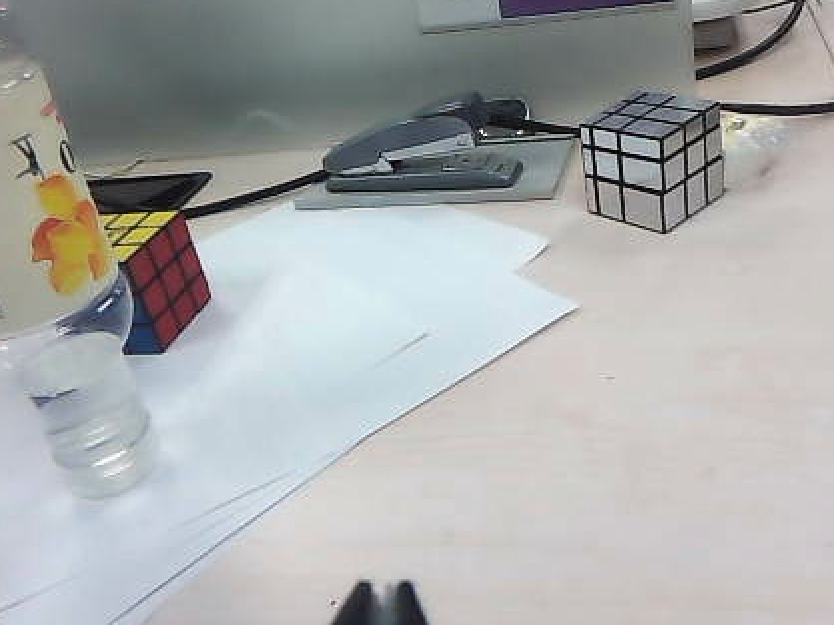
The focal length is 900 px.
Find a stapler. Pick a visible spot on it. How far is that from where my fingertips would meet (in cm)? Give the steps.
Where the fingertips would meet: pixel (381, 594), depth ≈ 9.6 cm
Stapler: pixel (421, 152), depth ≈ 59.8 cm
Forward = object depth - fingertip depth = 59.8 - 9.6 = 50.2 cm
Right of the fingertips ≈ -2.0 cm
Down from the fingertips ≈ -9.5 cm
Straight-line distance = sqrt(forward^2 + right^2 + down^2) = sqrt(50.2^2 + (-2.0)^2 + (-9.5)^2) = 51.1 cm
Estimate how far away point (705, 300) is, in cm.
43.8
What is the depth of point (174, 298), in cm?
49.1
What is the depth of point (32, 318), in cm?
33.1
